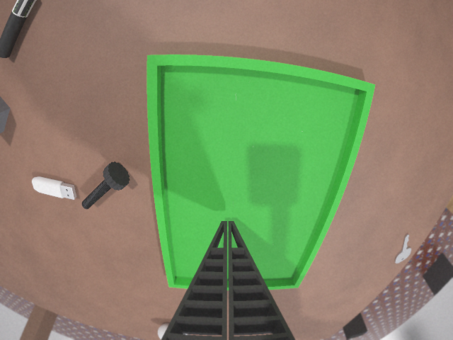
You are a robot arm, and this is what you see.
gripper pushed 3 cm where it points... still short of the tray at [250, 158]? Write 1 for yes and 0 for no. 0
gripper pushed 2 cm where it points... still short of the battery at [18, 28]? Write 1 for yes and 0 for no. 0
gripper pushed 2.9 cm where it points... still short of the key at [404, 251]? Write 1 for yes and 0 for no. 0
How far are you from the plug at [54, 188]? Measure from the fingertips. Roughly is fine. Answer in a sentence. I'd put it at 14 cm.
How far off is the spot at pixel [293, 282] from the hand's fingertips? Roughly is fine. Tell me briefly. My estimate: 12 cm.
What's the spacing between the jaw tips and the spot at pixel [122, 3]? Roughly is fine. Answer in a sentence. I estimate 16 cm.
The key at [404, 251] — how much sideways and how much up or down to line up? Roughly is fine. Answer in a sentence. Jog 23 cm right and 9 cm down.
